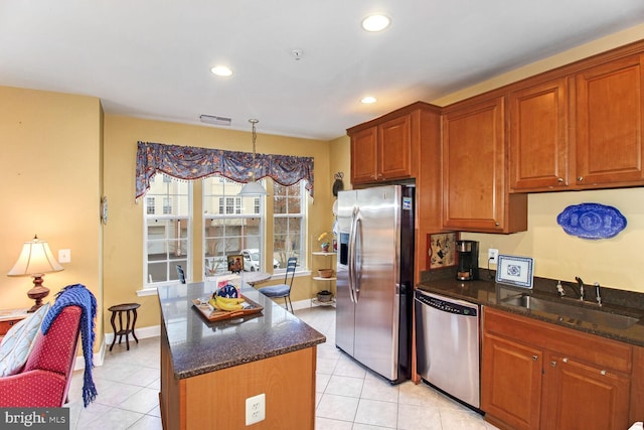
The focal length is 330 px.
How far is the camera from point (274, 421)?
1.58 m

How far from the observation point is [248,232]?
4.75 m

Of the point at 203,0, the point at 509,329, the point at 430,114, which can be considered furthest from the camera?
the point at 430,114

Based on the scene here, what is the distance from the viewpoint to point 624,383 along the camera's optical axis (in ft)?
5.64

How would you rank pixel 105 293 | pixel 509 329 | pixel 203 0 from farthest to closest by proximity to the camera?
pixel 105 293 > pixel 509 329 > pixel 203 0

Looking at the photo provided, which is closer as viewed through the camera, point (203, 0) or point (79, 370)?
point (203, 0)

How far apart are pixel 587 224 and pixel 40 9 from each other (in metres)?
3.68

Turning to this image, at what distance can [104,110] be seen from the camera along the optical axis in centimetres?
361

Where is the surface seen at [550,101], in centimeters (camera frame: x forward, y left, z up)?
(224, -156, 77)

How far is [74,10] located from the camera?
1.86m

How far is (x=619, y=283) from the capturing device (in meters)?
2.19

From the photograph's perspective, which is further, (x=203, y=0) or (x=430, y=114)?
(x=430, y=114)

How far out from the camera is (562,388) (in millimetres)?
1962

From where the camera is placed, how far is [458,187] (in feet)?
9.35

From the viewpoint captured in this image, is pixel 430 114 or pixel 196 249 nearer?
pixel 430 114

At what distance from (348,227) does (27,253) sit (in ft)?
9.32

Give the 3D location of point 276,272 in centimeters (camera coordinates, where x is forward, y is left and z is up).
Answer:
(492, 68, -86)

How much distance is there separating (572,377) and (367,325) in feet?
5.23

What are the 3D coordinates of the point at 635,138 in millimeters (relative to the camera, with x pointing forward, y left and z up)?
(1870, -1781, 435)

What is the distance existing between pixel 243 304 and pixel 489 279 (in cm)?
219

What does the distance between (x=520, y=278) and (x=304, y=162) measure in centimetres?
324

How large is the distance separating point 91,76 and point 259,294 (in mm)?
2284

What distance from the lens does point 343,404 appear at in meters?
2.67
